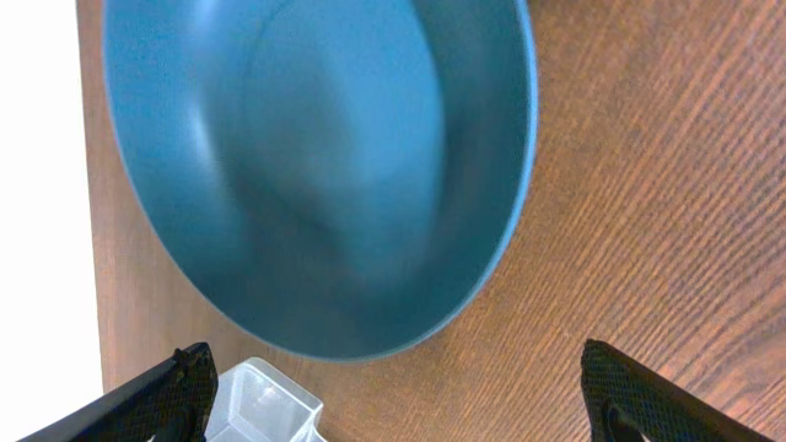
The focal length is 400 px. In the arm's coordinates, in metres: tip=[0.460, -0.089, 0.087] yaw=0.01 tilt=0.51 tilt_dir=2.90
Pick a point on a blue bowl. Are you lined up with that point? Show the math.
Blue bowl: pixel (323, 120)
Where the gripper would land: (460, 281)
Offset right in the picture: about -0.086 m
Offset up in the picture: about 0.049 m
Picture right, in the arm's axes = (cos(yaw), sin(yaw)) = (cos(0.01), sin(0.01)) = (1.000, 0.010)
Picture up, in the arm's axes = (-sin(yaw), cos(yaw)) = (-0.010, 1.000)
Move = offset right * picture right + offset up * picture up = -0.086 * (1.000, 0.010) + 0.049 * (-0.010, 1.000) = (-0.086, 0.048) m
New position = tip + move = (0.460, -0.089) + (-0.086, 0.048) = (0.374, -0.041) m
Distance to move = sqrt((-0.086)^2 + 0.048^2) = 0.098 m
Lined up (within 0.02 m)? 0.098 >= 0.02, so no
